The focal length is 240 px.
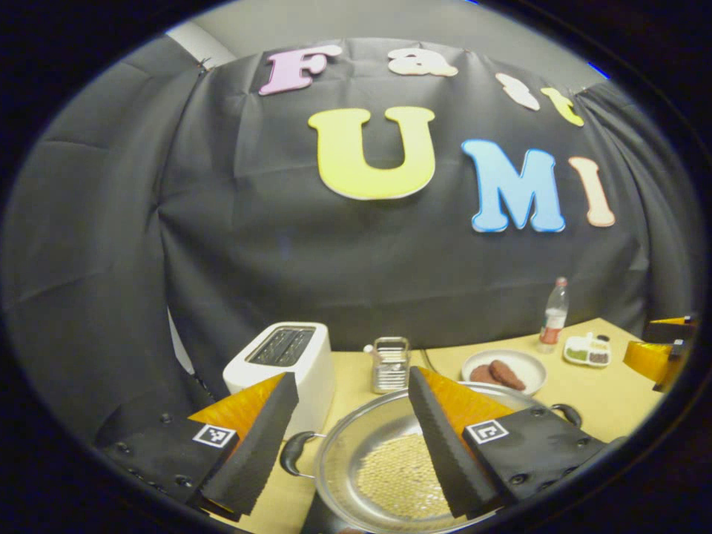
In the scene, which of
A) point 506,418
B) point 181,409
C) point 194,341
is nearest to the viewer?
point 506,418

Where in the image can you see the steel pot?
(346,452)

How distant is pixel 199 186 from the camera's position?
549 mm

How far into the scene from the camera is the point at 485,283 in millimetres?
595

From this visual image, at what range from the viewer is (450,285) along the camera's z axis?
0.61 meters

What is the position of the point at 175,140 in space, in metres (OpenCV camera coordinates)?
(-0.618, -0.508, 0.522)

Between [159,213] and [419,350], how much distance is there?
933 millimetres

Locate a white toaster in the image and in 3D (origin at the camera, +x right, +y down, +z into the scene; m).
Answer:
(283, 354), at (-0.119, 0.165, 0.355)

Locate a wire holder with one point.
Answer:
(389, 363)

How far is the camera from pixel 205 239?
1.875 feet

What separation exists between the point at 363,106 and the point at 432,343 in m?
0.81

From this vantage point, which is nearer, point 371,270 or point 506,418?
point 506,418

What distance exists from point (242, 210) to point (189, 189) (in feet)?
0.72

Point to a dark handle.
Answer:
[289, 454]

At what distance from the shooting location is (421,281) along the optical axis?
606 mm

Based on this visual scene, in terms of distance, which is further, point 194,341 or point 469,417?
point 194,341

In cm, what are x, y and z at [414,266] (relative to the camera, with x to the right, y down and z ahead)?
(15.3, -0.1, 60.0)

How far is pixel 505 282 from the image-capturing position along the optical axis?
584mm

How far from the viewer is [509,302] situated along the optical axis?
58.7 centimetres

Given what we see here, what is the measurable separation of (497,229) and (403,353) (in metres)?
0.46

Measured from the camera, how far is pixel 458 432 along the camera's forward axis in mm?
66
